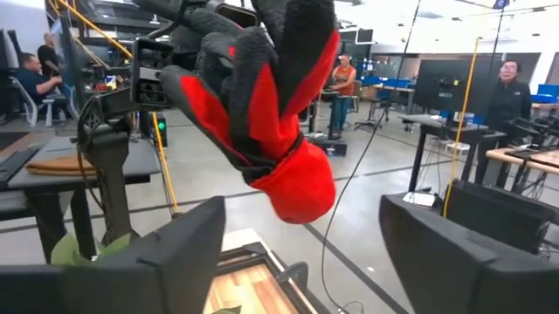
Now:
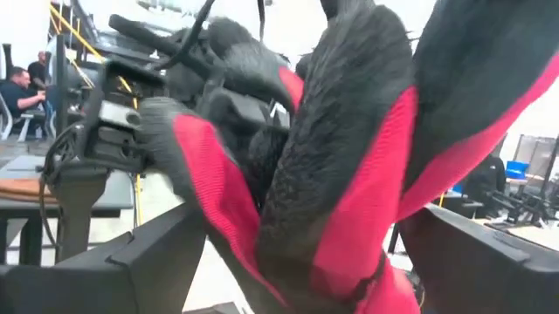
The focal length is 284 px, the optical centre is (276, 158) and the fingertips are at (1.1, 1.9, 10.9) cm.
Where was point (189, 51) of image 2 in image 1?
[185, 15]
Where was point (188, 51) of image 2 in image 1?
[183, 15]
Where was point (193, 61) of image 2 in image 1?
[190, 23]
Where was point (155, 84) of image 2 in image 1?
[167, 50]
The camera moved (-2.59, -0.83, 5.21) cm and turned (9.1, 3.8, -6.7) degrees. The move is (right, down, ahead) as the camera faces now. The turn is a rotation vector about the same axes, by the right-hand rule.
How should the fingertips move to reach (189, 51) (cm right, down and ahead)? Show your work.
In image 1: (185, 15)
Lens distortion: small, but the shift is too small to rely on once the turn is undone
Depth by eye ≈ 24.1 cm
Right of the camera = (x - centre x) × depth / focal length = (189 - 276) × 24.1 / 284 = -7.4 cm
Down from the camera = (y - centre y) × depth / focal length = (51 - 158) × 24.1 / 284 = -9.1 cm
From the fingertips = (right, down, depth) - fingertips = (-7.4, -9.1, 24.1) - (1.1, 1.9, 10.9) = (-8.5, -11.0, 13.2) cm
Between the fingers? no
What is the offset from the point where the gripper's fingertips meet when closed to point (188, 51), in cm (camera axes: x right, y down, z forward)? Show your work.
In image 1: (183, 15)
Lens distortion: small, but the shift is too small to rely on once the turn is undone
Depth by eye ≈ 24.0 cm
Right of the camera ≈ -7.6 cm
Down from the camera ≈ -9.1 cm
From the fingertips = (right, down, depth) - fingertips = (-7.6, -9.1, 24.0) - (1.1, 1.9, 10.9) = (-8.7, -11.0, 13.1) cm
Between the fingers? no
